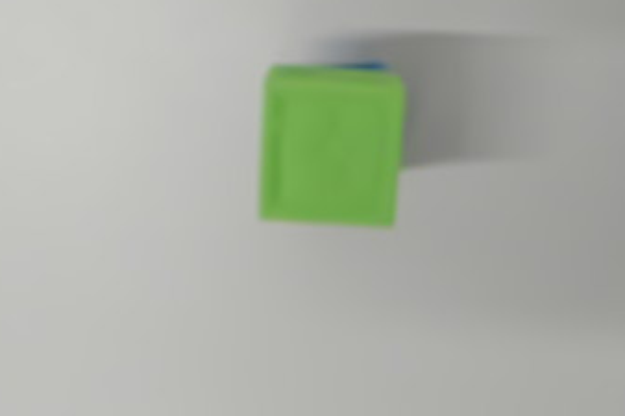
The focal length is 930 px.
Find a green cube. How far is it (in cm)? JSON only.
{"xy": [331, 117], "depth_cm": 35.5}
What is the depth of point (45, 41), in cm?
45.3
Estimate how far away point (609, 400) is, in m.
0.501
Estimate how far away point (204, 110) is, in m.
0.460
